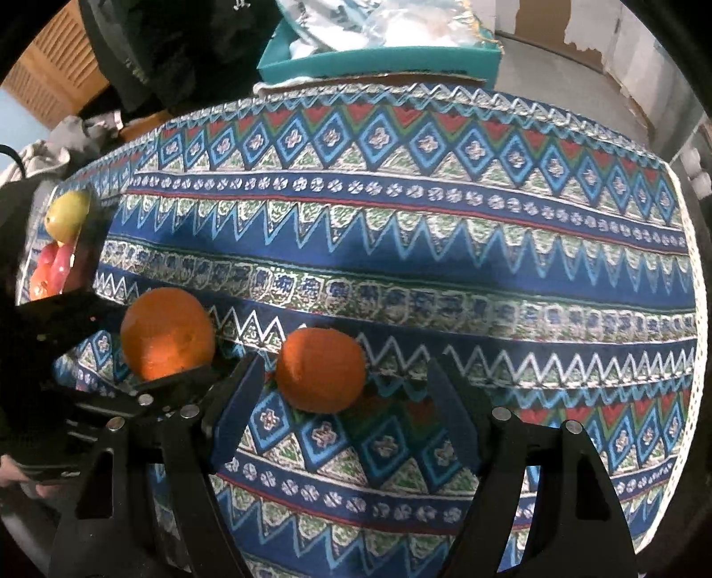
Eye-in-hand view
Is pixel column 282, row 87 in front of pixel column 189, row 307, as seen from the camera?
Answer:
no
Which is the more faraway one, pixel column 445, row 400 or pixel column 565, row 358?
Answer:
Looks like pixel column 565, row 358.
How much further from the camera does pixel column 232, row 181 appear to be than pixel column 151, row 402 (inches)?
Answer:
By about 4.4 in.
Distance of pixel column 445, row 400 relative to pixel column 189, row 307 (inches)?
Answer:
~5.5 in
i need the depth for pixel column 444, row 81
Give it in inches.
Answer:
It's 11.3 in away.
